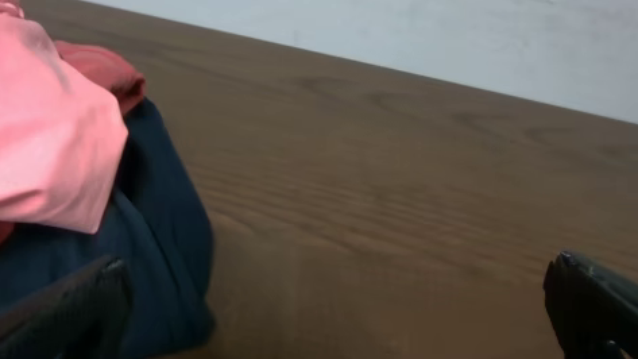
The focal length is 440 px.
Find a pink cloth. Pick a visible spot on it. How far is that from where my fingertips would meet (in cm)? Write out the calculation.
Where the fingertips would meet: at (336, 277), depth ≈ 9.5 cm
Pink cloth: at (92, 60), depth ≈ 28.2 cm
Ahead = object depth − fingertip depth = 28.2 − 9.5 = 18.7 cm
Right of the fingertips ≈ -16.0 cm
Down from the fingertips ≈ -7.4 cm
Distance = √(ahead² + right² + down²) = √(18.7² + (-16.0)² + (-7.4)²) = 25.7 cm
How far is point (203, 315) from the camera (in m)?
0.240
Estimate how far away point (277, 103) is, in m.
0.476
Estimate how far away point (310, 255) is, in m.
0.311
